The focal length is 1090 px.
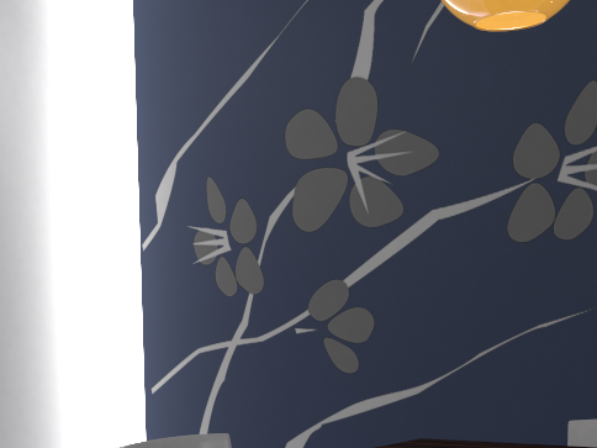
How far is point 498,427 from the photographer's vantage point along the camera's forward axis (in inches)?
169

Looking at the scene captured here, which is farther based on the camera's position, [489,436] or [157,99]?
[157,99]

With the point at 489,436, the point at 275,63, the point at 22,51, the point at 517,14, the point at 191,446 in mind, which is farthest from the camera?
the point at 22,51

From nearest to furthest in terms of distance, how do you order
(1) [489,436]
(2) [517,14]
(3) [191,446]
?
1. (2) [517,14]
2. (3) [191,446]
3. (1) [489,436]

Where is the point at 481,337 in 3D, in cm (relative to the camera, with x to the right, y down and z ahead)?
(72, 45, 437)

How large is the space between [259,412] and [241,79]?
5.10ft

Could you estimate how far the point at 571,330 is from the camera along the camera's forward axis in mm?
4158

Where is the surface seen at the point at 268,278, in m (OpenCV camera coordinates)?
(-0.14, 0.25, 5.01)

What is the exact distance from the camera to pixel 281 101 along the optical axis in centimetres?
501

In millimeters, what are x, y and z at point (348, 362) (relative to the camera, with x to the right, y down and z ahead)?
(213, 596, 4728)

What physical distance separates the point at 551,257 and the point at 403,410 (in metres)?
0.89

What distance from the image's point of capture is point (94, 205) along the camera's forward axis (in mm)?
5676

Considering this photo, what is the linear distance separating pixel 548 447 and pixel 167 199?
2764 mm

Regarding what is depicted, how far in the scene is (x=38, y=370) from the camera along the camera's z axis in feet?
17.3

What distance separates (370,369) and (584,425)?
1.18 m

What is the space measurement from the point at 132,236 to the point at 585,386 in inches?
106

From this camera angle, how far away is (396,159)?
4639mm

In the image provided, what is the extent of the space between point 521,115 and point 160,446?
6.40ft

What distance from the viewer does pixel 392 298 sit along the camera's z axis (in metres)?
4.62

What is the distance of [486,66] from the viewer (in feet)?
14.5

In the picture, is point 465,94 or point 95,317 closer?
point 465,94

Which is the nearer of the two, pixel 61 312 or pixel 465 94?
pixel 465 94

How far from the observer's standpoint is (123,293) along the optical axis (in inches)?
228
